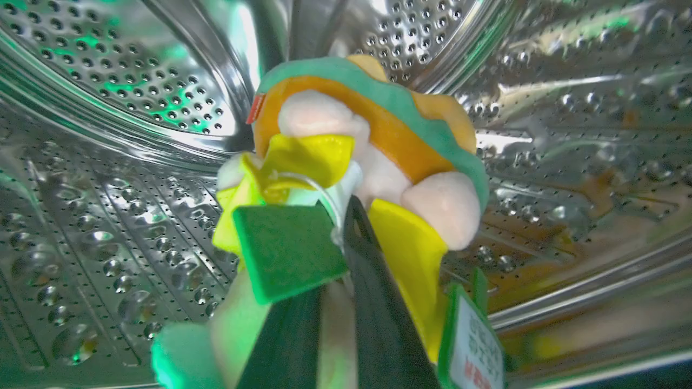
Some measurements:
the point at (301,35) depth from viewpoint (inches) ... 10.9
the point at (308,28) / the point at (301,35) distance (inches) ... 0.4
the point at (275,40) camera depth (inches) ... 10.7
